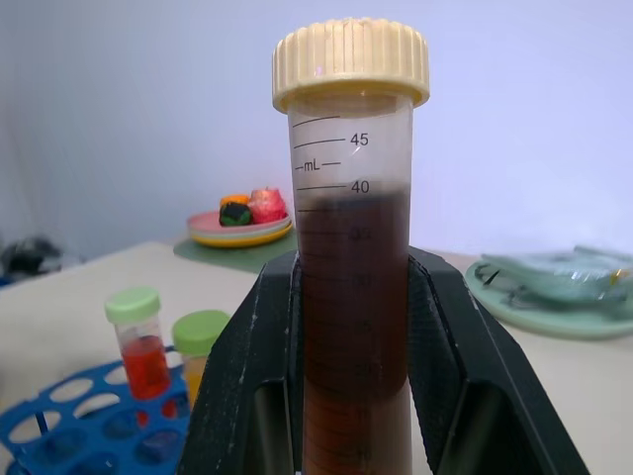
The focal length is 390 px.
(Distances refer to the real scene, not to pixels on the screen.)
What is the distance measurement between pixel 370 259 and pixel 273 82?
0.134 feet

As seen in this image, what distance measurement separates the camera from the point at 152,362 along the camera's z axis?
0.877ft

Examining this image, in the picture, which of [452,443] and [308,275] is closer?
[452,443]

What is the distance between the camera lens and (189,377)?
0.220 meters

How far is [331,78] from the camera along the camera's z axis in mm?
69

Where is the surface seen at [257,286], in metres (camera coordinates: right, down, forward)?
(-0.010, 0.010, 0.078)

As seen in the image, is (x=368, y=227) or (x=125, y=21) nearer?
(x=368, y=227)

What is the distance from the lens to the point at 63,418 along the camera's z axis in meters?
0.264

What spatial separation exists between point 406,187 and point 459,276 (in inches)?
0.83

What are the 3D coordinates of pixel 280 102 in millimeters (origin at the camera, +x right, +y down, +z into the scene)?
(-6, -28, 80)

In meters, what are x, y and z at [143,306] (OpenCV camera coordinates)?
(-0.111, 0.046, 0.259)

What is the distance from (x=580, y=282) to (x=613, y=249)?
0.178 meters

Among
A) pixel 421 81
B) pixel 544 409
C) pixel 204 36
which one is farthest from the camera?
pixel 204 36

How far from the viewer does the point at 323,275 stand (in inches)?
3.19

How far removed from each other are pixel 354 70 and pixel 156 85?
0.916m

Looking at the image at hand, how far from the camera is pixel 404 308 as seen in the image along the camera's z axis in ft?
0.281

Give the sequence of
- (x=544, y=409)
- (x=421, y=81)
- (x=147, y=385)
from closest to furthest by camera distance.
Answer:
(x=544, y=409), (x=421, y=81), (x=147, y=385)

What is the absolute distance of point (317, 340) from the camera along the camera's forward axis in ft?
0.278

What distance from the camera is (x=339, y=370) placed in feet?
0.276

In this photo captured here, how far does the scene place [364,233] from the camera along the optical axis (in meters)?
0.078

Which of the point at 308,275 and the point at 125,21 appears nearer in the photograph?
the point at 308,275

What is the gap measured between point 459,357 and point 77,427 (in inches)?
11.33
